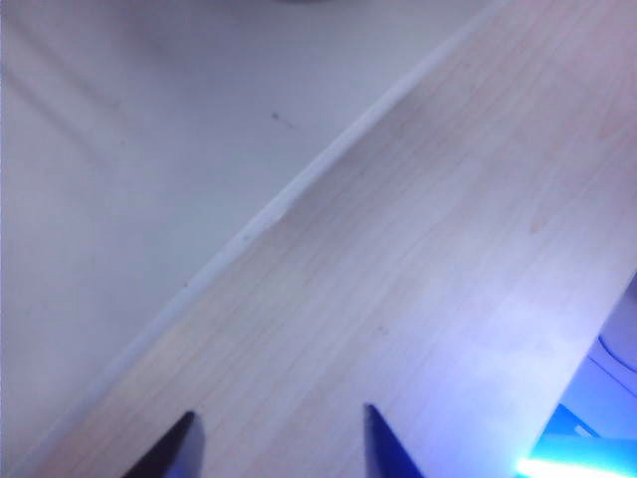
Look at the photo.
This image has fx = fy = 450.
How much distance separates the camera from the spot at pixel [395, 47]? 7.3 in.
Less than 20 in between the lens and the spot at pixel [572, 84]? Yep.
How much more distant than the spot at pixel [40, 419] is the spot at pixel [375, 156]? 4.0 in.
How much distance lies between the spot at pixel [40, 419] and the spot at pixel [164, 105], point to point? 4.3 in.
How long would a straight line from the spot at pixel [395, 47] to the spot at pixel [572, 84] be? 5.6 in.
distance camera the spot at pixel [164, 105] 6.4 in.
